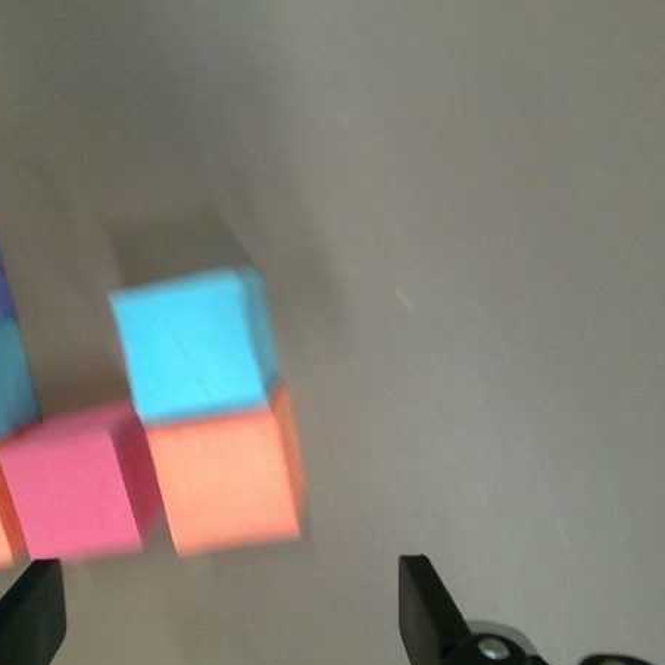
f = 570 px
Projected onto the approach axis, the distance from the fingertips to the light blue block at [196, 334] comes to 97 millimetres.
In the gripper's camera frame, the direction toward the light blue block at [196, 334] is up.
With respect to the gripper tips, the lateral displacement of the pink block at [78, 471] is 79 millimetres to the left.
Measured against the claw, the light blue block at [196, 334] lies left.
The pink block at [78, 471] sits 271 millimetres from the camera.
